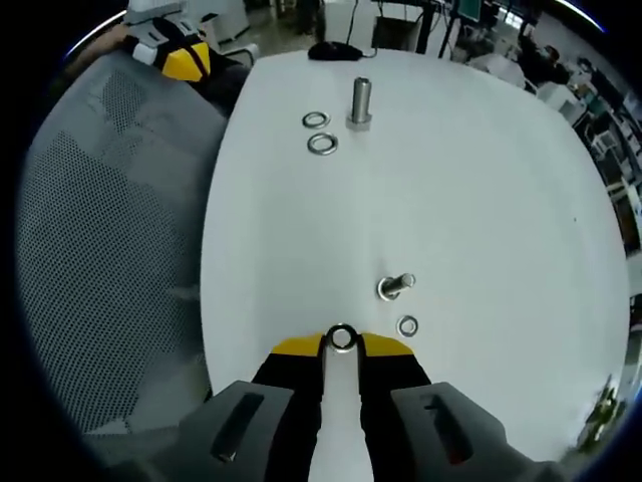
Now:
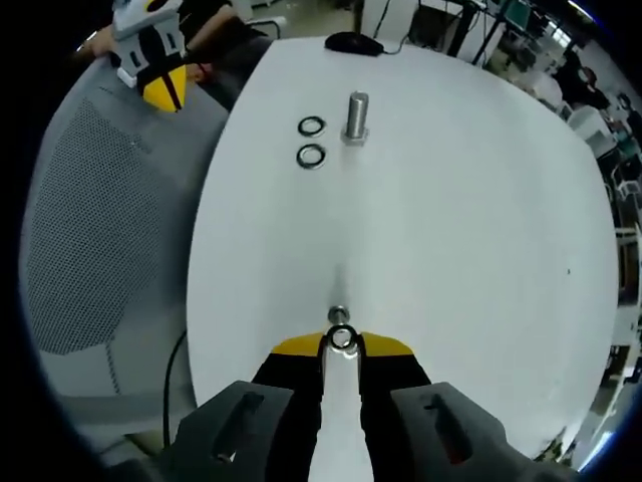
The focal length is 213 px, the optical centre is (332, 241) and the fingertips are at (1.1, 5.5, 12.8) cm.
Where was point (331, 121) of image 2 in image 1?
[332, 113]
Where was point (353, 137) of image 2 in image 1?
[359, 122]
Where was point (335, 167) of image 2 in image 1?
[344, 152]
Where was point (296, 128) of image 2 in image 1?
[301, 122]
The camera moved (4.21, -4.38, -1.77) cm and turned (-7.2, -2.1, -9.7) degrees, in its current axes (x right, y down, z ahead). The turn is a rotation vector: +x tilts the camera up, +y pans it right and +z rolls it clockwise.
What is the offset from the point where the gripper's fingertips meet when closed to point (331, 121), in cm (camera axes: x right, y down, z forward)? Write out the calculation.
Same point in image 1: (332, 113)
Lens distortion: too large to triangulate
Depth by eye ≈ 24.6 cm
Right of the camera ≈ -0.2 cm
Down from the camera ≈ -15.7 cm
From the fingertips = (right, down, depth) − fingertips = (-0.2, -15.7, 24.6) − (1.1, 5.5, 12.8) = (-1.3, -21.2, 11.8) cm
Between the fingers? no
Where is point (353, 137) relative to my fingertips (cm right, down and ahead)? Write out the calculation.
Same point in image 1: (359, 122)
Lens distortion: too large to triangulate
Depth by eye ≈ 22.7 cm
Right of the camera ≈ 2.4 cm
Down from the camera ≈ -12.2 cm
From the fingertips = (right, down, depth) − fingertips = (2.4, -12.2, 22.7) − (1.1, 5.5, 12.8) = (1.3, -17.7, 9.9) cm
Between the fingers? no
